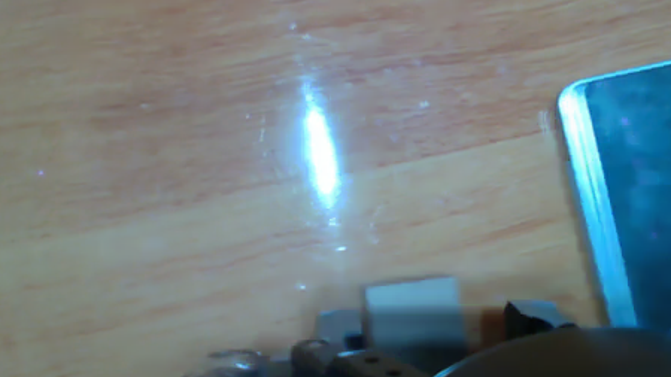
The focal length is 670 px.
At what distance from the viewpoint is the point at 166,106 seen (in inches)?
12.23

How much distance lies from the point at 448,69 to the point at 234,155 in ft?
0.350

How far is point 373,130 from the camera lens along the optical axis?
1.025 feet

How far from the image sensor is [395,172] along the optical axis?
12.30 inches

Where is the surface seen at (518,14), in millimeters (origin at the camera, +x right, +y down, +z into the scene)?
(85, -81, 315)

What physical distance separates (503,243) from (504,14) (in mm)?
106

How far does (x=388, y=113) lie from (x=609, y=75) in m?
0.097

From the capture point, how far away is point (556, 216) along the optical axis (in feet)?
1.026

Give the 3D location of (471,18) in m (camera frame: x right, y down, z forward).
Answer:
(0.063, -0.079, 0.315)

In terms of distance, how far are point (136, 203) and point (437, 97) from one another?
0.148 metres

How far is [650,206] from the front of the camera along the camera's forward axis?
11.77 inches

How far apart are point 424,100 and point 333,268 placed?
89 mm

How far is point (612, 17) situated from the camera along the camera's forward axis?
1.037ft

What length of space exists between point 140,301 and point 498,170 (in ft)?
0.574

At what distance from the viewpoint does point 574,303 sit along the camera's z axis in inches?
12.31

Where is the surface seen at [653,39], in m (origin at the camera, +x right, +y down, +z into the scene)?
(0.147, -0.069, 0.316)

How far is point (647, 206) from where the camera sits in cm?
29.9

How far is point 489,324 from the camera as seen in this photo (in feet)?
1.021
